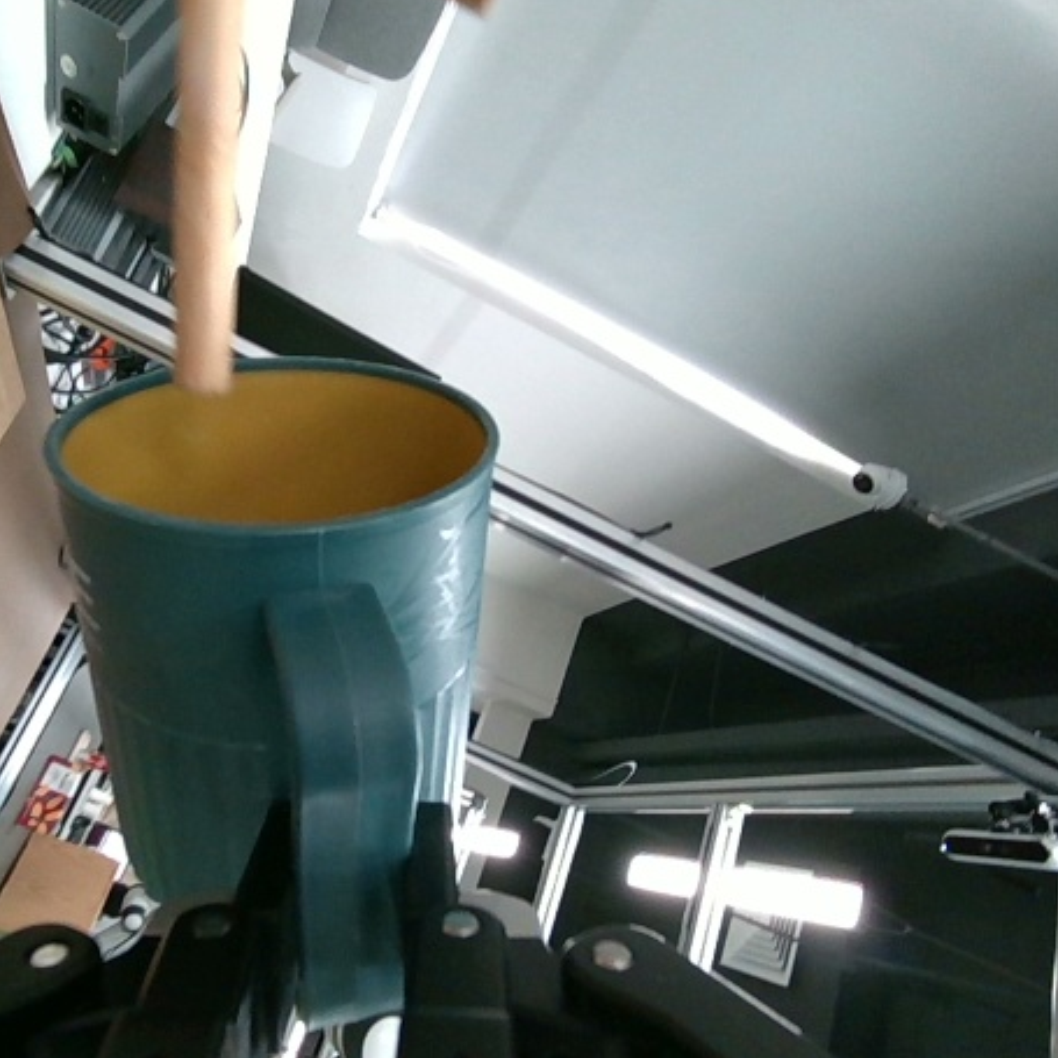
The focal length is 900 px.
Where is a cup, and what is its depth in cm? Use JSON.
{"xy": [275, 538], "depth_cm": 13.1}
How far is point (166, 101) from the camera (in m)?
0.80
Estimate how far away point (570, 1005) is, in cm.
10.7
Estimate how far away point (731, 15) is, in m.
2.32
